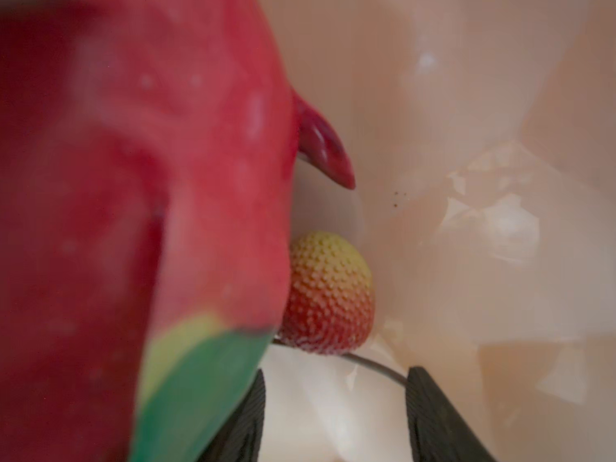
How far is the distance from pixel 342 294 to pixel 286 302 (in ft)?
0.061

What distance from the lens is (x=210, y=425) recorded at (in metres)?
0.075

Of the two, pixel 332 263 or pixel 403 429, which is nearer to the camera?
pixel 332 263

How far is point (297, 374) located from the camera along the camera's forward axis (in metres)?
0.131

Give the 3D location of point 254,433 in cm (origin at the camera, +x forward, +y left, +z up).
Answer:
(8.8, 1.6, -5.9)

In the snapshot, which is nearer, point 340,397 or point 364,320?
point 364,320

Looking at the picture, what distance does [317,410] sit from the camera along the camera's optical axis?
0.434 ft

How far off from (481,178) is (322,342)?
0.076 meters

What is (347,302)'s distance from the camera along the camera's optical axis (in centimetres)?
9.3

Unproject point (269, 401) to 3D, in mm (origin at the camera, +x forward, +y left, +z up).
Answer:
(135, 18, -76)

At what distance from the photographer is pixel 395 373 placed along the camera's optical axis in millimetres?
117

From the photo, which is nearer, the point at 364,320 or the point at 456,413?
the point at 456,413

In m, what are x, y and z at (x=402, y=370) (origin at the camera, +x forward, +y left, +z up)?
(0.120, -0.043, -0.058)

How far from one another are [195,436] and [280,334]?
34 millimetres

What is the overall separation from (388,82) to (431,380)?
8.7cm

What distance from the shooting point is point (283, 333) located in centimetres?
9.8

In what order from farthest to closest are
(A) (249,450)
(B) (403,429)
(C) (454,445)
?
1. (B) (403,429)
2. (A) (249,450)
3. (C) (454,445)

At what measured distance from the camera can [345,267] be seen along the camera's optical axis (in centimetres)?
9.5

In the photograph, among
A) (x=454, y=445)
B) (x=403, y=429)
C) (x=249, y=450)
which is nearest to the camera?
(x=454, y=445)

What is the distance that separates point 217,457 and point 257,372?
29 mm

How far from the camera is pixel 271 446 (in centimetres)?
14.0

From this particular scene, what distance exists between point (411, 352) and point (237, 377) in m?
0.075

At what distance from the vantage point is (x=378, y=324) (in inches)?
4.68
